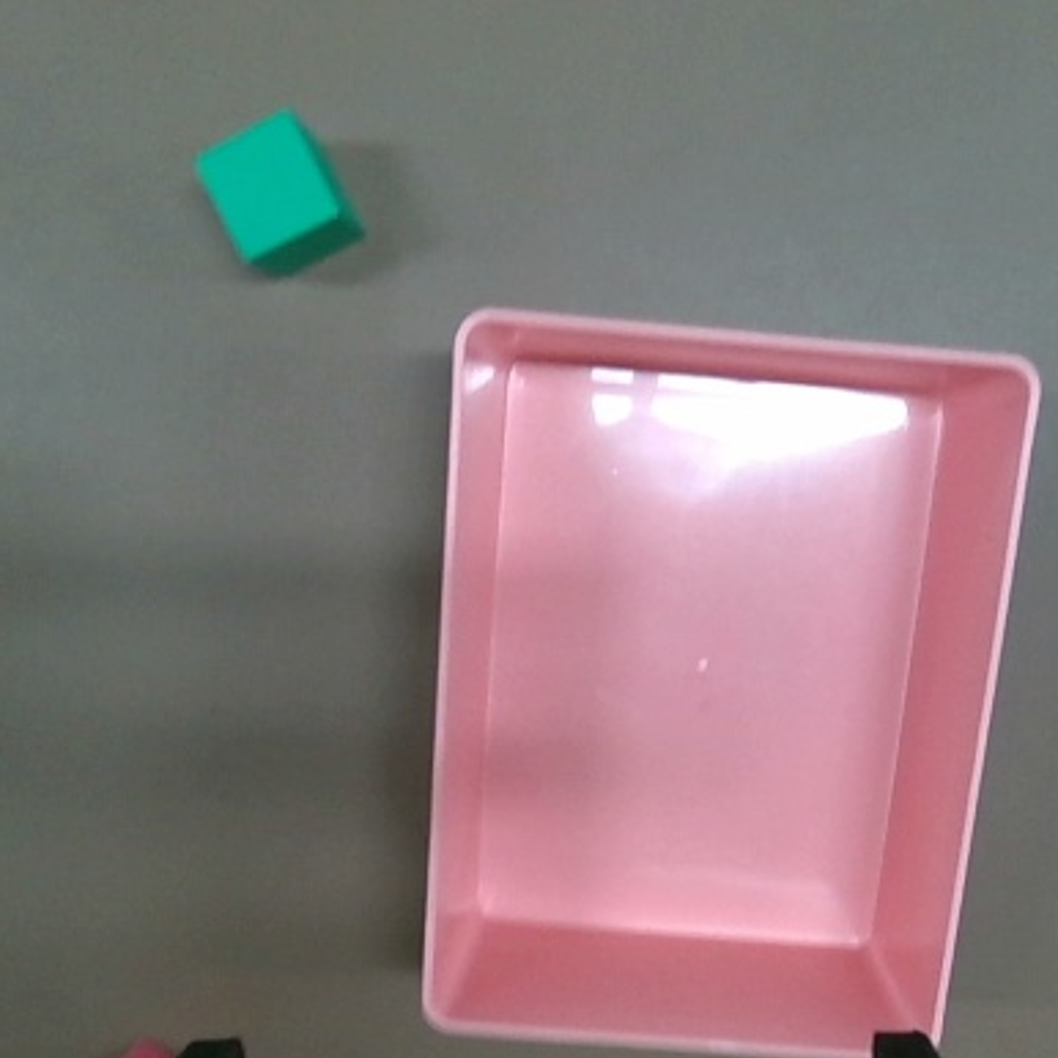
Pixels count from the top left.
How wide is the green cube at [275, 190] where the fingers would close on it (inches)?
roughly 2 in
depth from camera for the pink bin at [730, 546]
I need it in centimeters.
About 54 cm from the camera.
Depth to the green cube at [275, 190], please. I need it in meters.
That's 0.47 m.
